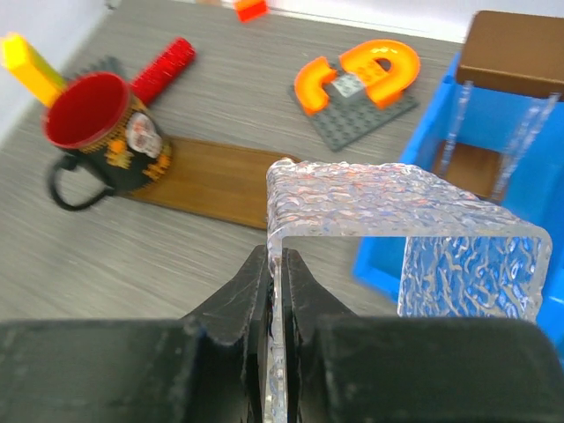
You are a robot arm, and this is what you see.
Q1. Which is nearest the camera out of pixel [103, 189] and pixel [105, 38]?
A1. pixel [103, 189]

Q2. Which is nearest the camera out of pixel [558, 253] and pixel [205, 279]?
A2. pixel [558, 253]

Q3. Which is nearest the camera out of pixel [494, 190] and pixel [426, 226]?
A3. pixel [426, 226]

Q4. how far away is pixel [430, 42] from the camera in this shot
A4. about 53.6 centimetres

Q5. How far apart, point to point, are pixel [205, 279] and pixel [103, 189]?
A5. about 17.0 centimetres

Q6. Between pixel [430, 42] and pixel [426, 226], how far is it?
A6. about 51.4 centimetres

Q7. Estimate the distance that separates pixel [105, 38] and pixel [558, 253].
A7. about 75.7 centimetres

